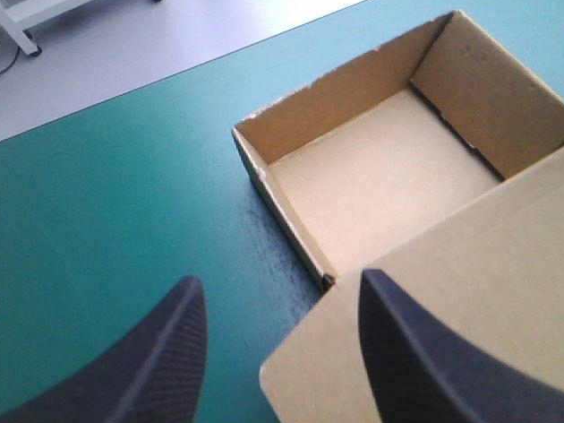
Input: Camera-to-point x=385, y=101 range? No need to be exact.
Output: I'd say 56cm.
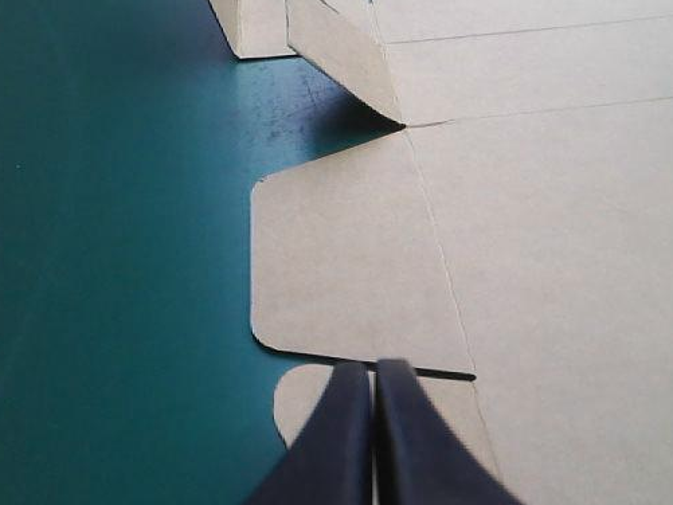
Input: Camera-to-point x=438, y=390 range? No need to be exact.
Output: I'd say 29cm.
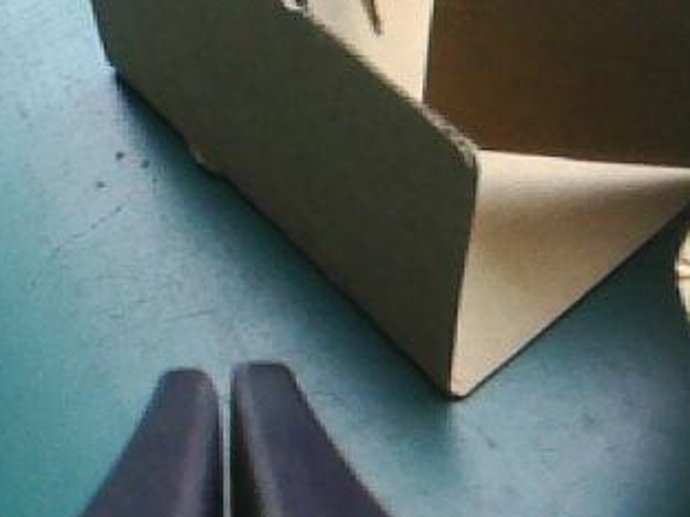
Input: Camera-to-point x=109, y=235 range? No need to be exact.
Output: I'd say 34cm.
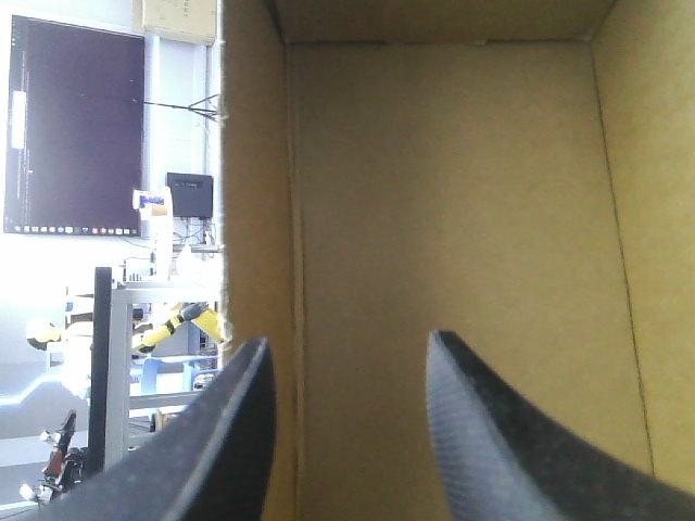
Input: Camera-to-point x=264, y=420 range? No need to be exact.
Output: I'd say 10cm.
